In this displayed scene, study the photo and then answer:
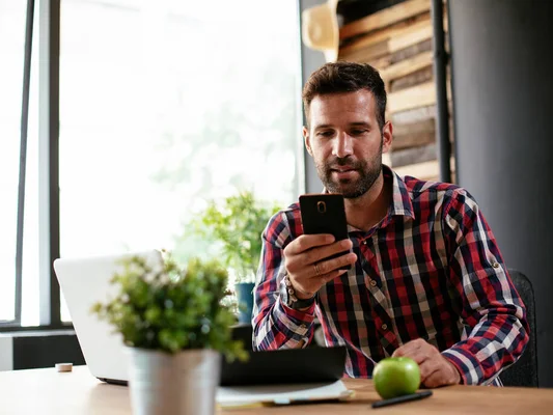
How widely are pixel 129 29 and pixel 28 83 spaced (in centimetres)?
72

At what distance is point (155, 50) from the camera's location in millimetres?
3949

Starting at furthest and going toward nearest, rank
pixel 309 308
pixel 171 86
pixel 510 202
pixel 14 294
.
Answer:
pixel 171 86 > pixel 14 294 > pixel 510 202 > pixel 309 308

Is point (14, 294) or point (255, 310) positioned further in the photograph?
point (14, 294)

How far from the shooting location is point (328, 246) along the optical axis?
5.31ft

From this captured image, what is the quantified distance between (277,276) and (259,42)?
2624mm

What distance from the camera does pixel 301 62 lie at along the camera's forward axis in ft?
13.9

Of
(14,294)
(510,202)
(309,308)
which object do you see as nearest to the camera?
(309,308)

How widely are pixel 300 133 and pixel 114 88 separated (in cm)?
116

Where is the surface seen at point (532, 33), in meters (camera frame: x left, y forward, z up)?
(-1.02, 2.80, 0.69)

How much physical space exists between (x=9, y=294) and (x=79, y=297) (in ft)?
6.33

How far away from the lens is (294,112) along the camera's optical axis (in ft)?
14.3

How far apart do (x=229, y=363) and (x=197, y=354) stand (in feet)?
1.58

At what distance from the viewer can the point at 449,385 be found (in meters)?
1.43

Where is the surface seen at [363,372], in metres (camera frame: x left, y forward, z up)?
(-0.25, 2.01, -0.47)

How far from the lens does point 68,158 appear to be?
11.6 ft

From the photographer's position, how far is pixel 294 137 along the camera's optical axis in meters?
4.34

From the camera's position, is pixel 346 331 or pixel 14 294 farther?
pixel 14 294

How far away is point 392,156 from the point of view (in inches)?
141

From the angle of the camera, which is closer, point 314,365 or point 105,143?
point 314,365

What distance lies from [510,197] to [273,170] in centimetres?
174

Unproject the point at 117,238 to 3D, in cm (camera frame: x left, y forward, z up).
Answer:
(83, 368, -16)

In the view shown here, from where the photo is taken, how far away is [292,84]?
14.3ft
